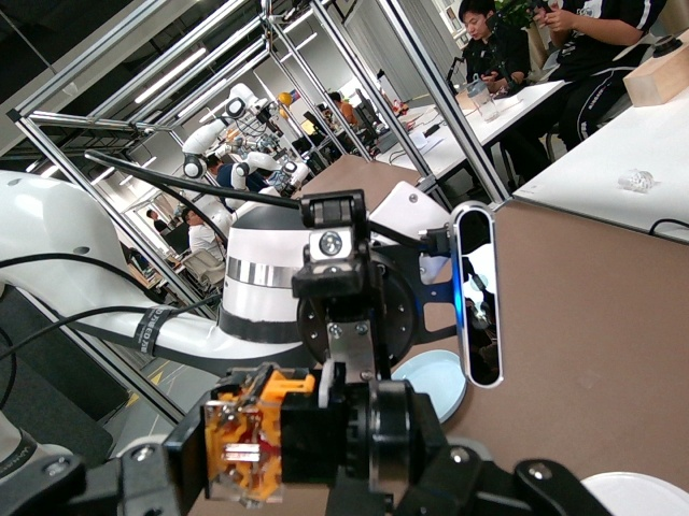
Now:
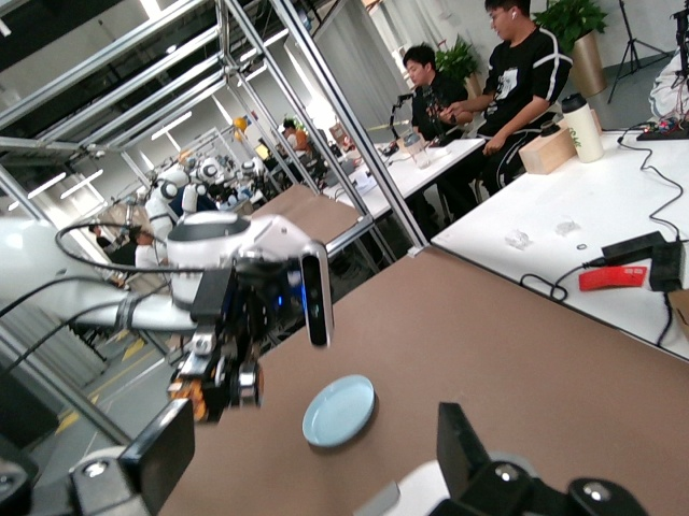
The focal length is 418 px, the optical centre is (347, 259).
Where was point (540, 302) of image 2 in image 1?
[686, 252]
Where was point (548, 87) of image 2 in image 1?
[641, 13]
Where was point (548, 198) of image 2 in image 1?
[671, 129]
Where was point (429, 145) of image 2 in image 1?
[494, 97]
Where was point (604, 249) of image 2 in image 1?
out of view
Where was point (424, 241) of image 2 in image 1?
[506, 194]
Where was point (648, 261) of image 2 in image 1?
out of view
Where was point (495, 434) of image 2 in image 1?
[656, 428]
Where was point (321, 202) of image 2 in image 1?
[375, 168]
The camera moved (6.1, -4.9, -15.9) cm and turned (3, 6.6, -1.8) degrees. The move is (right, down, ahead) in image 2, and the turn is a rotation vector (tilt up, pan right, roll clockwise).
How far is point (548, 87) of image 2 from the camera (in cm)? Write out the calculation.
Match in image 1: (641, 13)
Lens distortion: small
Without the rotation = (641, 13) rotated by (-3, -6.6, 1.8) degrees = (574, 65)
Shift in x = 574 - 548 = 26 px
Pixels from centre = 574 - 347 = 227 px
Depth = (focal length · move right - pixels from centre · move ahead) / shift = (418 · 6.1 - 227 · (-15.9)) / 26 = (2549.8 - (-3609.3)) / 26 = 6159.1 / 26 = 236.9 cm
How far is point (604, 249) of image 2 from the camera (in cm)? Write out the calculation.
Match in image 1: out of view, so can't triangulate
Depth by eye ≈ 88.9 cm
